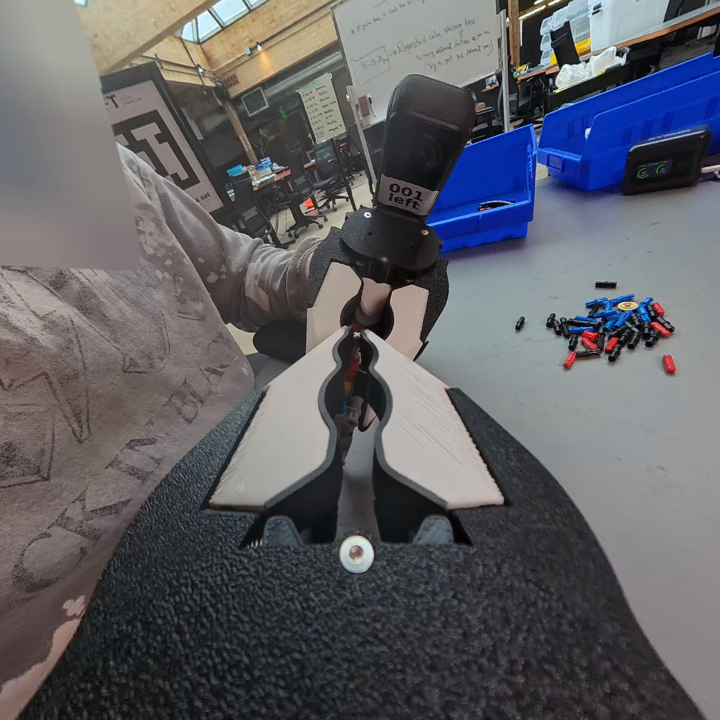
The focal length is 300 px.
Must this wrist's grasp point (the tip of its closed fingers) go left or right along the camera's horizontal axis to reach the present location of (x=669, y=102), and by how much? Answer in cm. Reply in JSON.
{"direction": "right", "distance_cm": 40.8}

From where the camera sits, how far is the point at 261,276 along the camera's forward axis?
1.349 feet

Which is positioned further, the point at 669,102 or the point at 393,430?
the point at 669,102

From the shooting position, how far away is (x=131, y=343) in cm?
24.4

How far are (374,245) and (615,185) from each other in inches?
19.80

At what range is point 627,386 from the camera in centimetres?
20.3

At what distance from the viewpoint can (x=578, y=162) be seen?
0.464 m

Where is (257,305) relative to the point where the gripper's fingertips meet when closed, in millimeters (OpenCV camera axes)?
(-145, -62, 275)

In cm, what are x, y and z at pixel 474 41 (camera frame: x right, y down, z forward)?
(67.1, -187.3, 177.4)

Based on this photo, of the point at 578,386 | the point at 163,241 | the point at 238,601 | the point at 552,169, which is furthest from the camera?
the point at 552,169

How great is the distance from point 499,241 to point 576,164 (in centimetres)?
18.3

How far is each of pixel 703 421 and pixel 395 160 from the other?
232 millimetres

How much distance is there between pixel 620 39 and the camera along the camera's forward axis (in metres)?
2.869

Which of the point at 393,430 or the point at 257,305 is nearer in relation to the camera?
the point at 393,430

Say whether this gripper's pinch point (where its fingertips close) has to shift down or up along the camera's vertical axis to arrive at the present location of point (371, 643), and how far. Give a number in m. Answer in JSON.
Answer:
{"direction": "down", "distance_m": 0.054}

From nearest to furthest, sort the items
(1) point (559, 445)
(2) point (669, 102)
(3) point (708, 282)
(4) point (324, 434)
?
(4) point (324, 434) < (1) point (559, 445) < (3) point (708, 282) < (2) point (669, 102)

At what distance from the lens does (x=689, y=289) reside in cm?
25.1

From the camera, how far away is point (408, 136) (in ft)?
0.533

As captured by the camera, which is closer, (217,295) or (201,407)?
(201,407)

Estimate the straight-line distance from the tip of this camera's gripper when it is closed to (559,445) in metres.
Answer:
0.146

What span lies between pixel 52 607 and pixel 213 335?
240 mm

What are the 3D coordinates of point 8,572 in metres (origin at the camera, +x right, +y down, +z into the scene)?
(-0.180, 0.108, 0.154)

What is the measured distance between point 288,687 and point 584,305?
338 mm

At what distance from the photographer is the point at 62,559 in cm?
17.1

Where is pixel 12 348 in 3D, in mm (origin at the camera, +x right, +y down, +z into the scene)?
(-206, -7, 179)

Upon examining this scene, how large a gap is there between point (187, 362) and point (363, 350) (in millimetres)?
240

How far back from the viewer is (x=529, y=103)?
162.96 inches
